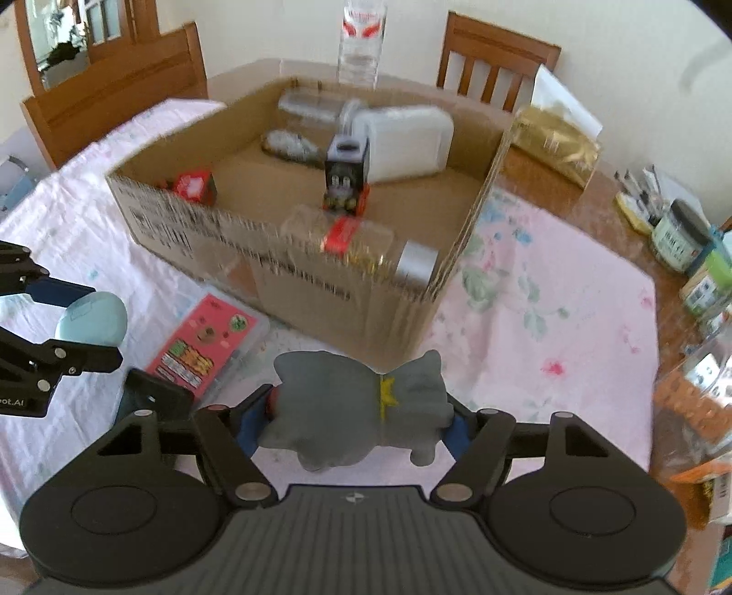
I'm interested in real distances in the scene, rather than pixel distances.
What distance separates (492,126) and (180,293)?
1.018ft

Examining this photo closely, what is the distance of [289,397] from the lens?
117 millimetres

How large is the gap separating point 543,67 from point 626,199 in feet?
0.710

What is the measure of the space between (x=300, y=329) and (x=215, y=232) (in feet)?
0.250

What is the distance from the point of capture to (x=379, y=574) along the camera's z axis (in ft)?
0.122

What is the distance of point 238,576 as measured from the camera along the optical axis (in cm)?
3.5

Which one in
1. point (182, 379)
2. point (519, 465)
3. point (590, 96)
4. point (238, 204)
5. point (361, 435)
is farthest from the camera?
point (590, 96)

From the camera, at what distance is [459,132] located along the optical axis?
0.952ft

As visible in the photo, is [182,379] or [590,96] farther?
[590,96]

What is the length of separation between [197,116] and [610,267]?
555 mm

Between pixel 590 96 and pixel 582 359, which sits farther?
pixel 590 96

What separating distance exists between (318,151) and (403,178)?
3.36 inches

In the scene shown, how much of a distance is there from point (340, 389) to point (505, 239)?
0.764 ft

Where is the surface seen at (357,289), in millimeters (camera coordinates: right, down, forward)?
(1, -11, 150)

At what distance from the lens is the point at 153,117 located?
0.405m

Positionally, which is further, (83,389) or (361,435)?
(83,389)

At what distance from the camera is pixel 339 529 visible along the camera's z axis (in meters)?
0.047

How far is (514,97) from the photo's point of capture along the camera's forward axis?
2.860 feet

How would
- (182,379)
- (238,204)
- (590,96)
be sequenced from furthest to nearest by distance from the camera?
1. (590,96)
2. (238,204)
3. (182,379)

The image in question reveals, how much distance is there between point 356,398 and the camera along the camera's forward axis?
11.7 centimetres

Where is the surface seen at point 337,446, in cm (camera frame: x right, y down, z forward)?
(-0.6, 4.6, 11.2)

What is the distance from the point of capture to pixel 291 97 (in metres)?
0.305

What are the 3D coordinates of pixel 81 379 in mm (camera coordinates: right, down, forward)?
(-194, 46, 182)
